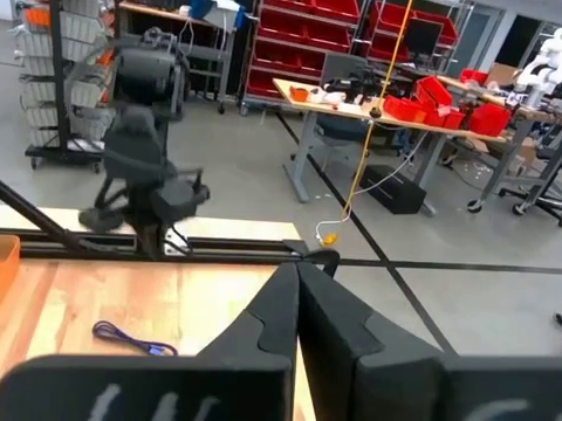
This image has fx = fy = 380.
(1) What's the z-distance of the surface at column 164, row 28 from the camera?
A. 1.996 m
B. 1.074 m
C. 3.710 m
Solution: C
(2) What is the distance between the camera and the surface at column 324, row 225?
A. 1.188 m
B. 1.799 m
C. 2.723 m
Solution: C
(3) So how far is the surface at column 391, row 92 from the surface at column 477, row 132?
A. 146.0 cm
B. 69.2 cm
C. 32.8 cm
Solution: B
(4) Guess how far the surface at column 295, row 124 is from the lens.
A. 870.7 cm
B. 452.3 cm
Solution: B
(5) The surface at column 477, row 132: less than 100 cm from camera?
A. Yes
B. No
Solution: B
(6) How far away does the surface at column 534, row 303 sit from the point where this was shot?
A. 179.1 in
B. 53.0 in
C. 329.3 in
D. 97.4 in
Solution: D
